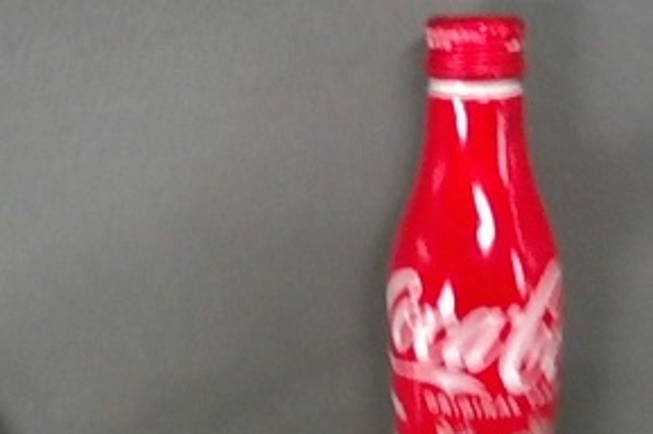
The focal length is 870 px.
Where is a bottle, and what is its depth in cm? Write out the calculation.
Position in the image: (475, 326)
Edge pixels: (389, 326), (561, 326)
Size in pixels = 561 - 389 = 172 px
True size ≈ 4.8 cm
Depth = focal length · true size / size in pixels = 870 · 4.8 / 172 = 24.3 cm
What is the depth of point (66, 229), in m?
0.29
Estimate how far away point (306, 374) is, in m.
0.30
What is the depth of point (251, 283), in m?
0.29
